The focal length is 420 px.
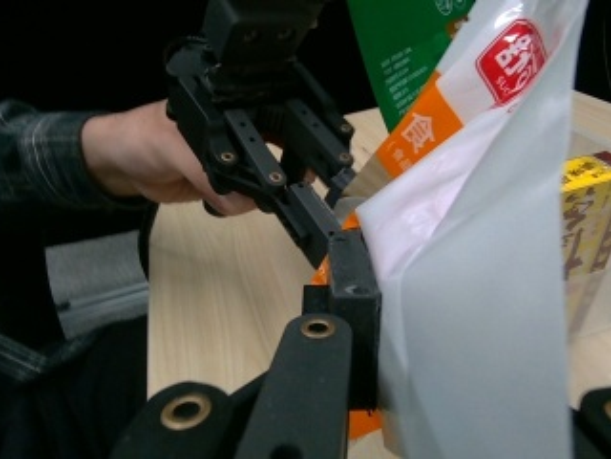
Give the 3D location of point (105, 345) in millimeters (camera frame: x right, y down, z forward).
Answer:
(-188, 109, 398)

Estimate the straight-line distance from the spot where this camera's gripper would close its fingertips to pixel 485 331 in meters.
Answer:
0.056

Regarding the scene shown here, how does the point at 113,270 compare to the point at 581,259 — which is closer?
the point at 581,259

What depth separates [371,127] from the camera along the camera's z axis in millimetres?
570

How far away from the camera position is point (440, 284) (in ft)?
0.218

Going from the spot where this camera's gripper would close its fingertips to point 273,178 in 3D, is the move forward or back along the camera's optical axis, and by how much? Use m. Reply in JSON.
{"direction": "forward", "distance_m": 0.075}

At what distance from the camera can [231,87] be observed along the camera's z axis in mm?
205

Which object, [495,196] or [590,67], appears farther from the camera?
[590,67]

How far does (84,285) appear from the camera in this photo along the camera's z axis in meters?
1.399

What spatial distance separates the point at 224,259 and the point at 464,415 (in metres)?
0.337

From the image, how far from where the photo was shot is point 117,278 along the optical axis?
1411 millimetres

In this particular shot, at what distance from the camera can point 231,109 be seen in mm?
203

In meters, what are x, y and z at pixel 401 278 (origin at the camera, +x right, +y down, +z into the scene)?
(0.018, 0.009, 0.076)

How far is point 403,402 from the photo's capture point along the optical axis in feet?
0.245

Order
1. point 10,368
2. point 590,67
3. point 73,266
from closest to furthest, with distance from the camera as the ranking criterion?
point 10,368 < point 590,67 < point 73,266

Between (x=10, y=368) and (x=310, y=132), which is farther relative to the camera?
(x=10, y=368)

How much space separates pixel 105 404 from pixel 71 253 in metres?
1.386

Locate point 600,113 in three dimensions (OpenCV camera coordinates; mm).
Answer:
(380, -149, 515)

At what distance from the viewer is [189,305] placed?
1.114 ft

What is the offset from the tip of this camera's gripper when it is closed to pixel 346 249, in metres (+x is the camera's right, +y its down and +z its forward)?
(-0.003, -0.002, -0.010)

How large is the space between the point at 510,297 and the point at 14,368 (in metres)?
0.409

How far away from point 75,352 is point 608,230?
42.4 cm

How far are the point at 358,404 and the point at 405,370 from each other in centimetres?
1.6

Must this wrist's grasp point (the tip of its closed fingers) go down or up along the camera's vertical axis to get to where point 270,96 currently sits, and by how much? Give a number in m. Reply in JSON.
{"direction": "up", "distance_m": 0.077}

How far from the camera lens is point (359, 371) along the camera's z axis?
82mm

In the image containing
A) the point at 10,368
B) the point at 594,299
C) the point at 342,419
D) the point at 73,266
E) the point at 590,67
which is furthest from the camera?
the point at 73,266

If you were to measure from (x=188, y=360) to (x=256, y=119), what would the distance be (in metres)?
0.178
